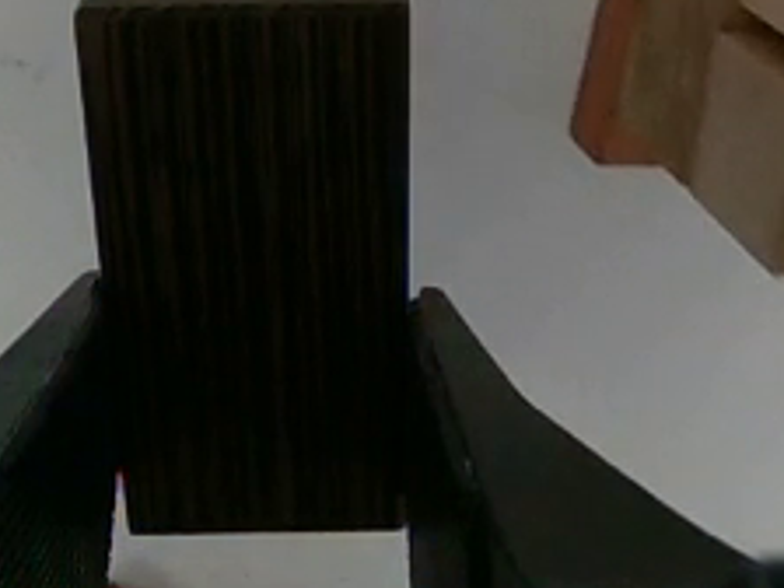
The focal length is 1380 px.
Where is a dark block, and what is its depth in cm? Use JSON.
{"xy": [243, 40], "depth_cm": 12.1}
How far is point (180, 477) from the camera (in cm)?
14.0
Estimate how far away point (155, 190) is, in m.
0.127
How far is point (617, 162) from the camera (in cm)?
26.7
